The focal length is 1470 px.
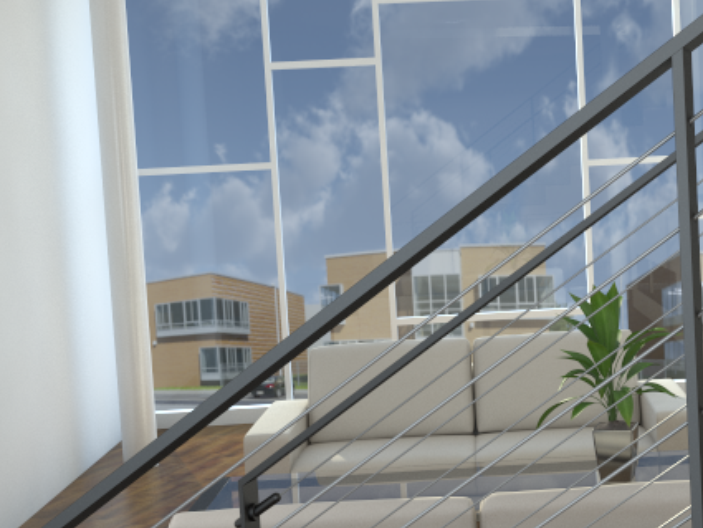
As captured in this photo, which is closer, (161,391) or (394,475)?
(394,475)

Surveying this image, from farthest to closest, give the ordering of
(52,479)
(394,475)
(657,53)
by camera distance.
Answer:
(52,479), (394,475), (657,53)

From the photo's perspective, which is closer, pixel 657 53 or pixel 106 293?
pixel 657 53

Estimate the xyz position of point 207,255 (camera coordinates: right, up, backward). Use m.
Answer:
(-0.71, 0.04, -7.49)

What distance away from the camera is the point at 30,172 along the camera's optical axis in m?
6.01

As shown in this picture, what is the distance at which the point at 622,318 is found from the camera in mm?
7379

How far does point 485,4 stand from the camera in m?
7.31

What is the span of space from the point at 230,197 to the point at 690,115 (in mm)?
6532

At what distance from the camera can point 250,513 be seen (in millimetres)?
2069

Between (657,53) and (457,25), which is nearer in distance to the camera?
(657,53)

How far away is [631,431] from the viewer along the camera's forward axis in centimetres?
425

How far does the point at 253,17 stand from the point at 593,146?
1.80 m

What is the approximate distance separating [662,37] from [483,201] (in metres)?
6.52

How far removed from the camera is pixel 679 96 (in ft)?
3.15

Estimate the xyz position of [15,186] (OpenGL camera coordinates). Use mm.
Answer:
(-1265, 295, -5797)

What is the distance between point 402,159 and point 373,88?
38 cm

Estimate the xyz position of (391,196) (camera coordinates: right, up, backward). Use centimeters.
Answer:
(20, 34, -741)

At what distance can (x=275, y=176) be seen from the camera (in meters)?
7.41

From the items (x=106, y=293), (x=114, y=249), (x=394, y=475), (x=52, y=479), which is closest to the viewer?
(x=394, y=475)

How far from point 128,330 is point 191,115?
1.43 meters

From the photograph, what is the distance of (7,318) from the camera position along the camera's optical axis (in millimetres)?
5596

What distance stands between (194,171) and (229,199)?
0.22 m

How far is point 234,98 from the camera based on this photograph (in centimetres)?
742
